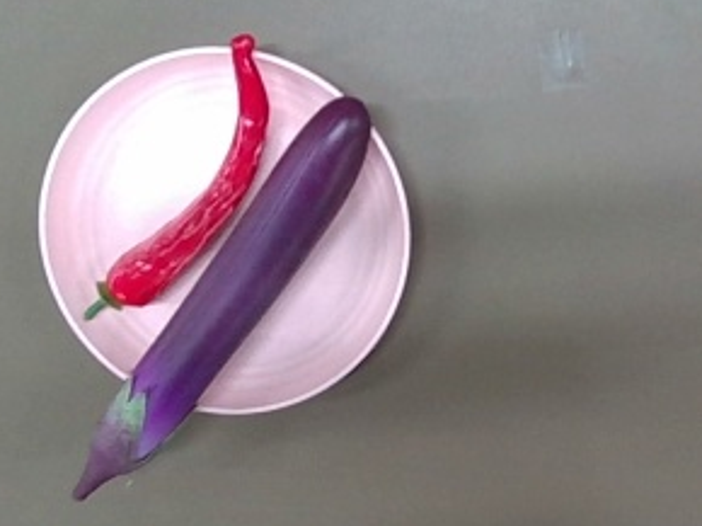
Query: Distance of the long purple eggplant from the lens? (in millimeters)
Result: 478 millimeters
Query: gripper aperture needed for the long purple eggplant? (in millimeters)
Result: 37 millimeters
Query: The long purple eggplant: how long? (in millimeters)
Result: 240 millimeters
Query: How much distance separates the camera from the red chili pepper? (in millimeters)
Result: 501 millimeters
